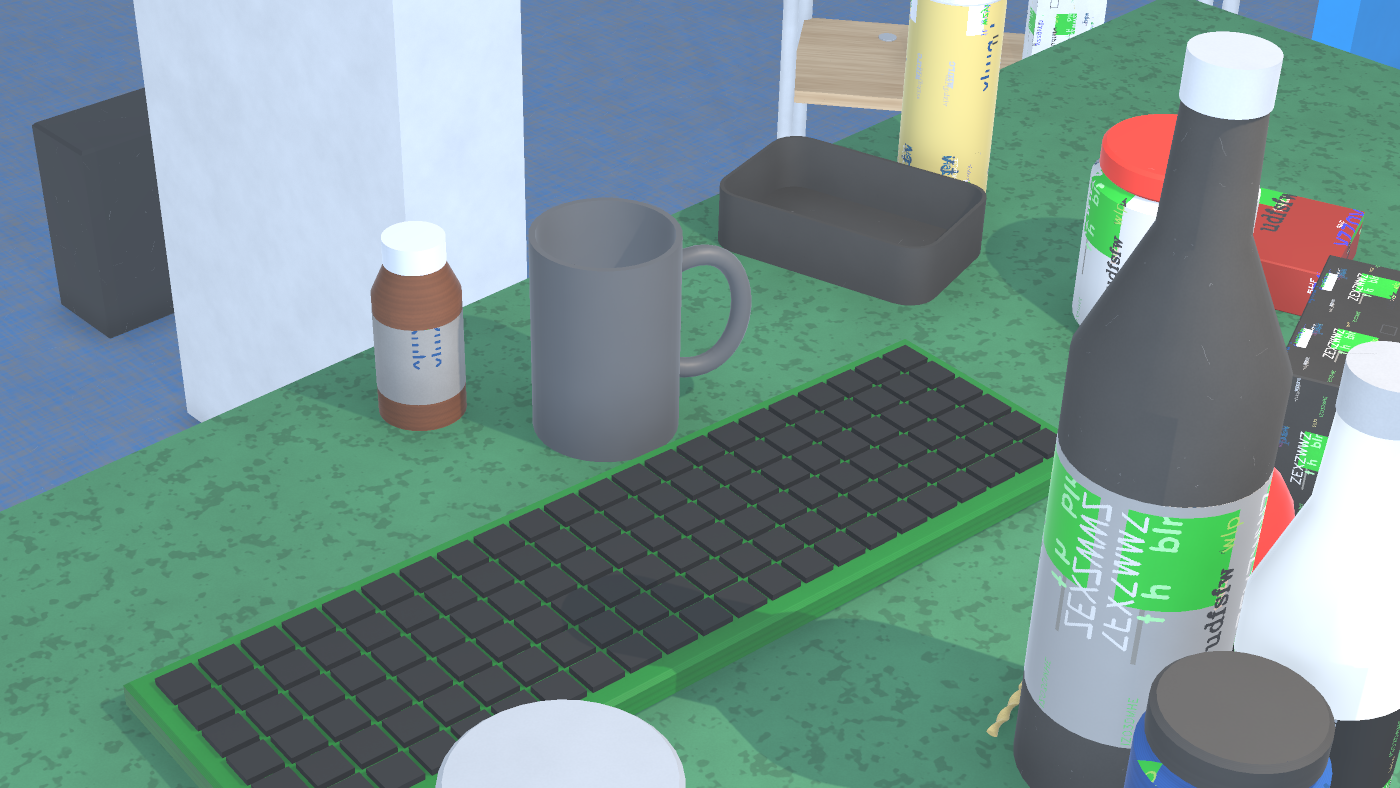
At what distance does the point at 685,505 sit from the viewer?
0.926 metres

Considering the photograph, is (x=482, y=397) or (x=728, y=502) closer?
(x=728, y=502)

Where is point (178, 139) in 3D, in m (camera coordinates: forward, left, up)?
(2.225, 0.559, 0.273)

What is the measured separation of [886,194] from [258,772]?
0.558m

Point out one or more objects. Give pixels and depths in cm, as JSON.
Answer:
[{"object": "mug", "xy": [616, 326], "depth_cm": 94.3}]

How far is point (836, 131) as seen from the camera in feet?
10.369

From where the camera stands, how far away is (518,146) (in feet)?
6.659

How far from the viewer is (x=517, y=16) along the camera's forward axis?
6.425 feet

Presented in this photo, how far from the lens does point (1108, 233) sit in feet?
3.431

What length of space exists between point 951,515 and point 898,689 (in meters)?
0.108

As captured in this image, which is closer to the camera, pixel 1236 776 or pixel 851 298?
pixel 1236 776

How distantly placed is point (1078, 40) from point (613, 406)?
1.964 ft

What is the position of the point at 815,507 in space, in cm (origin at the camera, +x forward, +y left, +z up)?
(93.2, -5.2, -5.1)

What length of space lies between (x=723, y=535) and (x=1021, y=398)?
0.682 feet

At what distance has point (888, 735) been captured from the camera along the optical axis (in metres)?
0.827

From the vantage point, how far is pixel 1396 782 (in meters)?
0.812

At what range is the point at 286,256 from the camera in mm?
2151
